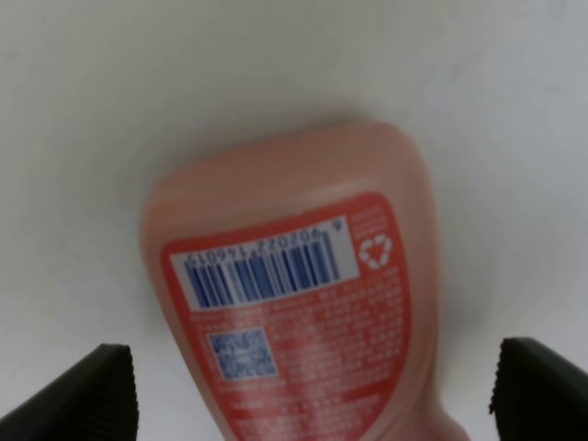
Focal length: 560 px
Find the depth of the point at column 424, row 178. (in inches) About 5 in from the camera.
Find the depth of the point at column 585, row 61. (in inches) About 5 in from the camera.
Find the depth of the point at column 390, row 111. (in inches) About 5 in from the camera.
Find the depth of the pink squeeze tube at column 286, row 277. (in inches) About 4 in from the camera.
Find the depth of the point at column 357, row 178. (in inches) About 4 in from the camera.
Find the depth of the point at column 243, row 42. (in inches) About 5 in from the camera.
